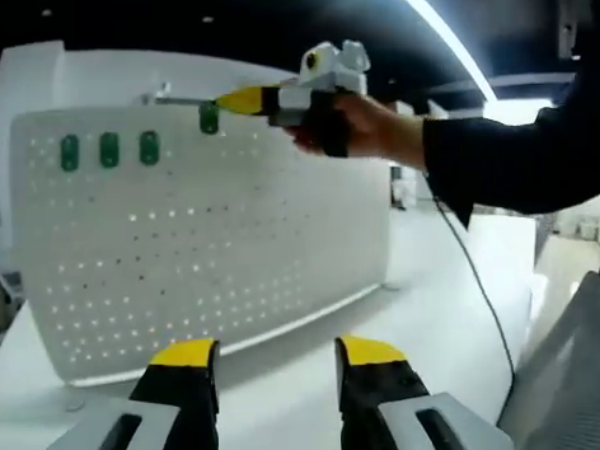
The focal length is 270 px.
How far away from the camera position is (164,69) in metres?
2.21

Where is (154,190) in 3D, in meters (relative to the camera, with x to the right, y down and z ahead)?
(-0.177, -0.042, 0.295)

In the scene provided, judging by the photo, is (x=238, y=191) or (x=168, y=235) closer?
(x=168, y=235)

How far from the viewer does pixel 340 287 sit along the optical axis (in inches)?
21.53

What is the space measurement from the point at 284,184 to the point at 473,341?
0.42 m

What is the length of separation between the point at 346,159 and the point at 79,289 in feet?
1.62

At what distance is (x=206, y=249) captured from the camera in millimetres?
351

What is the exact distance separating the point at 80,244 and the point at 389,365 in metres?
0.33

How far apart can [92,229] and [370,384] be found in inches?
12.60

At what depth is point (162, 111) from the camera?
0.935ft

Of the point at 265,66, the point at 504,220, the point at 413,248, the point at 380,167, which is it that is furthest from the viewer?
the point at 265,66

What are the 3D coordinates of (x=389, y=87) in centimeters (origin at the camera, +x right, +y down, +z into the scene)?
(156.0, -227.8, 395.4)

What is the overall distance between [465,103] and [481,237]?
4.75m

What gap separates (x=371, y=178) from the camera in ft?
1.89

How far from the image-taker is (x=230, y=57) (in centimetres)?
266.9

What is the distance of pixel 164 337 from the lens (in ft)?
1.05

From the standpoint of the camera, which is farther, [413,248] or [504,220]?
[504,220]

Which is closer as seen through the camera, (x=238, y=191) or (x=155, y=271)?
(x=155, y=271)

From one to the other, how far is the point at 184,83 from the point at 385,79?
3012mm

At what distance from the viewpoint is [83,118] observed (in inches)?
8.69

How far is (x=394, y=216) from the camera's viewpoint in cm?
177.0

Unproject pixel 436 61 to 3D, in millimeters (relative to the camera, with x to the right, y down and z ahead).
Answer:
(2163, -2426, 3192)

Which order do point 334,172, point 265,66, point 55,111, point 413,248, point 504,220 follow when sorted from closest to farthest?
point 55,111 → point 334,172 → point 413,248 → point 504,220 → point 265,66
